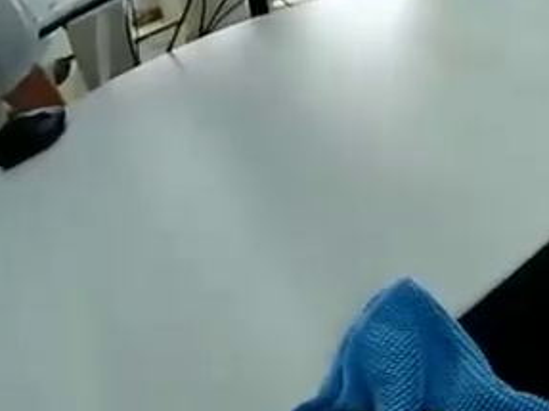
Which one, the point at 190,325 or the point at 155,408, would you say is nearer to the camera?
the point at 155,408

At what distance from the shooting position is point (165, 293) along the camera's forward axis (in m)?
0.203

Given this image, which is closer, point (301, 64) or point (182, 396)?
point (182, 396)

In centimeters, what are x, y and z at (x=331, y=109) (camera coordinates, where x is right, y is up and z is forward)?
(4.0, 7.1, 29.0)

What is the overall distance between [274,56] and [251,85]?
0.200 feet

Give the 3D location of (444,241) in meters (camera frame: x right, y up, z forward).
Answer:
(0.082, -0.017, 0.182)

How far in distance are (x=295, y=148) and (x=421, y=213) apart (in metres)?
0.099

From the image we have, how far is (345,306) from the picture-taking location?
6.76 inches

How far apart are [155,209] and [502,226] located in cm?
20.5

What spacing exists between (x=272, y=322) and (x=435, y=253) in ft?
0.272

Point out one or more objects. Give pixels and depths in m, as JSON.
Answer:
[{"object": "white tabletop", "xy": [316, 151], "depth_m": 0.257}, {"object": "crumpled blue microfibre cleaning cloth", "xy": [414, 377], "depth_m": 0.109}]

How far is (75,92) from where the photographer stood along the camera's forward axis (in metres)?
2.163

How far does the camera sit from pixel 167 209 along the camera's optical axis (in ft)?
0.826

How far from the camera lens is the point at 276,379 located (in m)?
0.155

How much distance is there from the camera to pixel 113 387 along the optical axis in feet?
0.557

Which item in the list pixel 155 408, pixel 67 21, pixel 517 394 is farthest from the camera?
pixel 67 21

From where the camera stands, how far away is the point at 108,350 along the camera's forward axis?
0.608 ft

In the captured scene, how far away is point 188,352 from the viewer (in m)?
0.175
